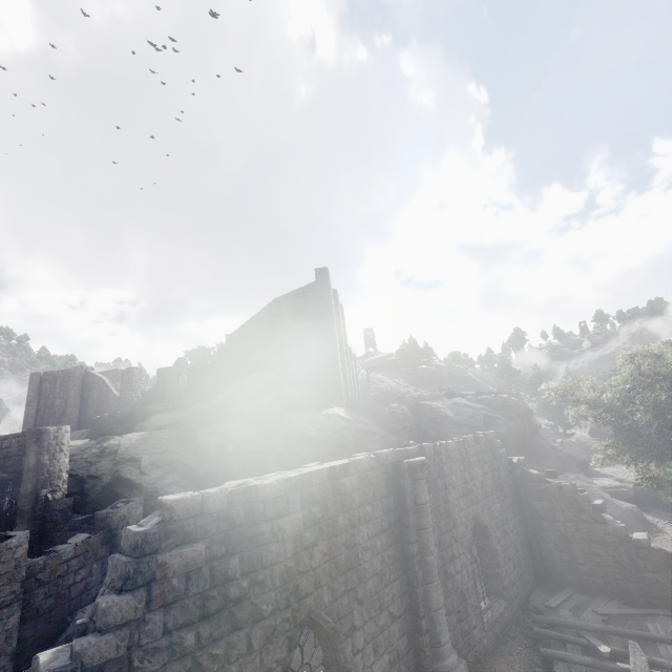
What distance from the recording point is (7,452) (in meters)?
17.7

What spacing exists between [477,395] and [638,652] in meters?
22.8

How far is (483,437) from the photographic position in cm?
1521

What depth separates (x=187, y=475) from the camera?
20.0 meters

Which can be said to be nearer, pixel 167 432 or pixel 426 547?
pixel 426 547

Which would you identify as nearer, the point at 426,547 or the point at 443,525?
the point at 426,547

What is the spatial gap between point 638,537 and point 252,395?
20.9 meters

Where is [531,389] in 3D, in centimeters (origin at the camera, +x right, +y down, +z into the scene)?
(3333, 902, 5719)

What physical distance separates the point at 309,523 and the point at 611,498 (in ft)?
85.4

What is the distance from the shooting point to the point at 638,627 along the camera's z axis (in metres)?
11.3

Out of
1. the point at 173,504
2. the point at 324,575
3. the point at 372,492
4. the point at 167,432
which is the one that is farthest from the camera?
the point at 167,432

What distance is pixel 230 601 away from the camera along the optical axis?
6.09 meters

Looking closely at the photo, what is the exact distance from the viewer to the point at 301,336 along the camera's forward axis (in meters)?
30.4

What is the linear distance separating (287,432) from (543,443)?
71.9 feet

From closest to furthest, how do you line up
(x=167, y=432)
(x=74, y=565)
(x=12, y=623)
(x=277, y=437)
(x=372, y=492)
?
(x=372, y=492)
(x=12, y=623)
(x=74, y=565)
(x=277, y=437)
(x=167, y=432)

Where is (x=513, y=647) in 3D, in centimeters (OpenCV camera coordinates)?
(603, 1055, 1138)

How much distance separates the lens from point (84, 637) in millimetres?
4781

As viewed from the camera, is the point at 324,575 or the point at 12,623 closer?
the point at 324,575

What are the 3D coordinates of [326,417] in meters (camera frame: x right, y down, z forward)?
(-0.66, 5.38, 22.23)

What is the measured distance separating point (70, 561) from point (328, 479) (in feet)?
40.8

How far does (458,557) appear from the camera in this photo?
11375mm

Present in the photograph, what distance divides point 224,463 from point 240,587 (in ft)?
44.7

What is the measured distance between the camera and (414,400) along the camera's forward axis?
26.8 meters
